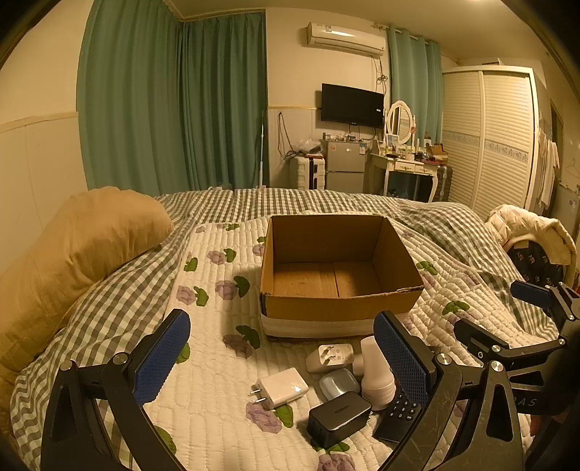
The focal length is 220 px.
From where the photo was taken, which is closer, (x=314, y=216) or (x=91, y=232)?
(x=91, y=232)

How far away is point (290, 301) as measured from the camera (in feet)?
0.825

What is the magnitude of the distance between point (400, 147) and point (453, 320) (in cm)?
242.6

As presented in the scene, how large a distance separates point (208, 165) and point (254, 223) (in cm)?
203.2

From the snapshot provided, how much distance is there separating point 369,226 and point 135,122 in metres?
1.546

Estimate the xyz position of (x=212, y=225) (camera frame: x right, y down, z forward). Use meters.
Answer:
(-0.182, -0.059, 0.570)

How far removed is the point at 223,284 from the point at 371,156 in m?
2.369

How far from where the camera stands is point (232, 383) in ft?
0.721

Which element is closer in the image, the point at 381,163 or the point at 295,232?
the point at 295,232

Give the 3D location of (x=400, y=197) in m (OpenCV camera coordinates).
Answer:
(1.354, -0.579, 2.233)

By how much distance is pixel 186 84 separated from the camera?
1.751m

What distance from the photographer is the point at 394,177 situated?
226.5cm

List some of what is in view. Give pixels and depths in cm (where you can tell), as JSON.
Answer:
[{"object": "tan pillow", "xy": [73, 254]}, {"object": "white charger", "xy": [281, 387], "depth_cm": 22.6}, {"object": "dressing table", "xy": [410, 167], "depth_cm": 193.6}, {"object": "black adapter", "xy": [339, 417], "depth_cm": 18.0}, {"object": "grey case", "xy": [339, 383], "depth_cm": 24.1}]

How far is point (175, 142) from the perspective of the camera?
1.871 m

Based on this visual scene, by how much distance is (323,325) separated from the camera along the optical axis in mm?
276

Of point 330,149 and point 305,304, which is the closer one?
point 305,304

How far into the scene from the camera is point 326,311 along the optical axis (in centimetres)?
25.8

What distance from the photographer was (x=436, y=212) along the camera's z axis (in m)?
0.473
